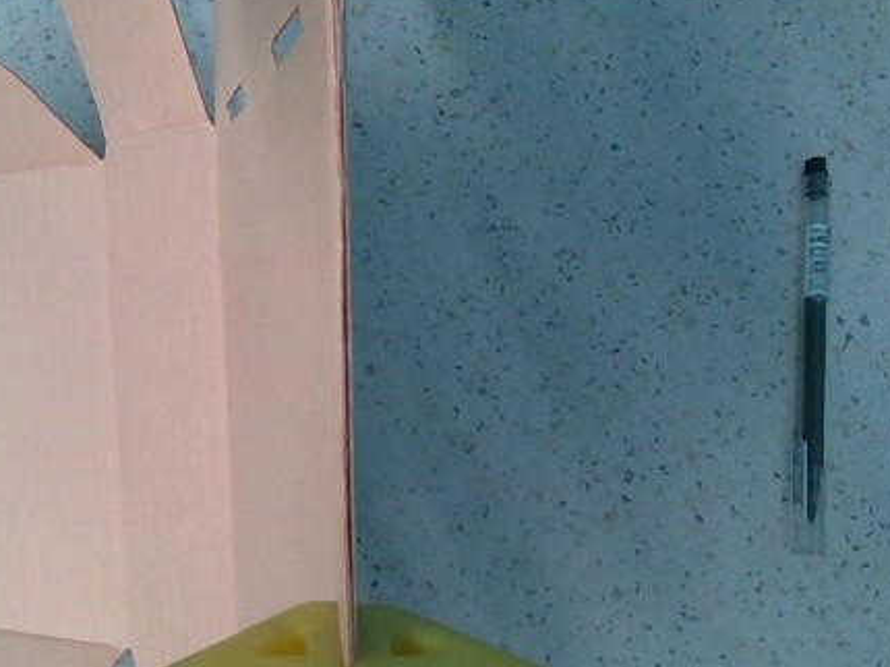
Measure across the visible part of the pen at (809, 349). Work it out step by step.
Real size ≈ 14.1 cm
Endpoints: (806, 552), (813, 158)
Apparent size = √((813 - 806)² + (552 - 158)²) = 394 px
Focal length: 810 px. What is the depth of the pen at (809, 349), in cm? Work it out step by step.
Depth = focal length × real size / apparent size = 810 × 14.1 / 394 = 29.0 cm
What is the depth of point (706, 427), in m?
0.29
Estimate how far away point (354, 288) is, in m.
0.29
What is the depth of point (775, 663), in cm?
27.5
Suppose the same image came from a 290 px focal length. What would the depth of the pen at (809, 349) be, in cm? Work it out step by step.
Depth = focal length × real size / apparent size = 290 × 14.1 / 394 = 10.4 cm
